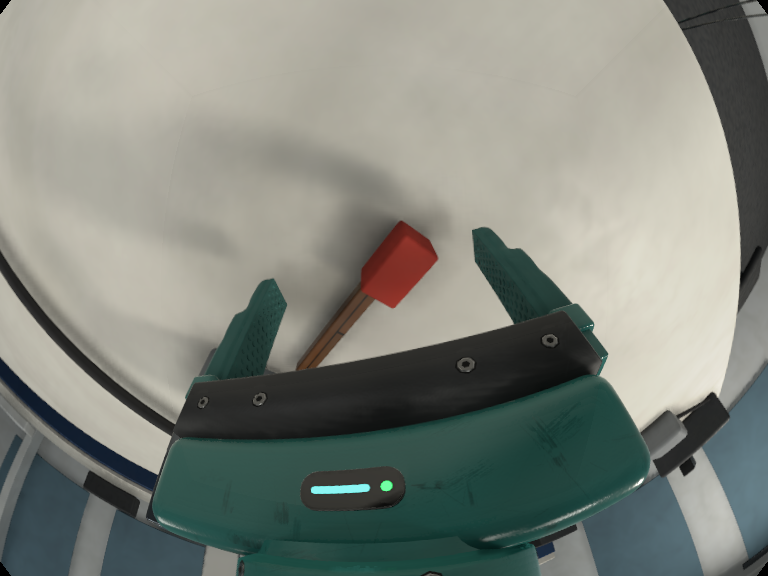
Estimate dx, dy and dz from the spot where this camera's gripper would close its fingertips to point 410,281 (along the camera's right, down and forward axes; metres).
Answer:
(0.022, 0.007, 0.017)

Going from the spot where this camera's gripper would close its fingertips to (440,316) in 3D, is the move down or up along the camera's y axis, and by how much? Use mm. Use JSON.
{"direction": "down", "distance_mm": 33}

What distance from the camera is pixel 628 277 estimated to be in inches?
8.58

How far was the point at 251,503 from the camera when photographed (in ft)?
0.128

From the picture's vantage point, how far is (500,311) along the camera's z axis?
0.746 feet

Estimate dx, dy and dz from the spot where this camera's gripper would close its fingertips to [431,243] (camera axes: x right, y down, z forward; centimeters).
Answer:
(3.8, -2.0, 3.8)

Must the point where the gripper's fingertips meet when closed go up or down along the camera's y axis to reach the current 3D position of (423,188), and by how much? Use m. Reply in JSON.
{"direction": "up", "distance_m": 0.052}

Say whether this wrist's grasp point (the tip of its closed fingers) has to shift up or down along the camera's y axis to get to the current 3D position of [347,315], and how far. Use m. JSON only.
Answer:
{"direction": "down", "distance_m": 0.030}

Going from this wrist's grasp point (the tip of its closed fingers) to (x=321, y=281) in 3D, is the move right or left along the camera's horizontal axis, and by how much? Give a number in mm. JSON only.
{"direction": "left", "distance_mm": 39}

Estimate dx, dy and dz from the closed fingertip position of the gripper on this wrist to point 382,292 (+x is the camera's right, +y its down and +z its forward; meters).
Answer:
(0.005, 0.013, 0.020)

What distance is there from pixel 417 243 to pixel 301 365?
0.488ft

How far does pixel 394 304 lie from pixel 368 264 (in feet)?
0.102

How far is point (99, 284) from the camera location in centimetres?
18.6

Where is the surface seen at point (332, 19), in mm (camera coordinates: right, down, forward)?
(-29, -152, 108)

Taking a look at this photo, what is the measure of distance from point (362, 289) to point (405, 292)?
26mm

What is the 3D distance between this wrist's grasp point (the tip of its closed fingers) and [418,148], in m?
0.078

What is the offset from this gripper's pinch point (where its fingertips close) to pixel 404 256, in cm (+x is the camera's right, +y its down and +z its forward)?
(1.7, -0.7, 0.8)

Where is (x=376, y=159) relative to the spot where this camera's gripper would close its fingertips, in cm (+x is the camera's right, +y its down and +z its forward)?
(0.1, -6.6, 0.6)

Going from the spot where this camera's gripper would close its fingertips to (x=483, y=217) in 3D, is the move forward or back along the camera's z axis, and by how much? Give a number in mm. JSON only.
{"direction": "forward", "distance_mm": 29}

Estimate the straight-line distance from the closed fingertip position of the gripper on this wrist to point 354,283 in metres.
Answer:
0.055
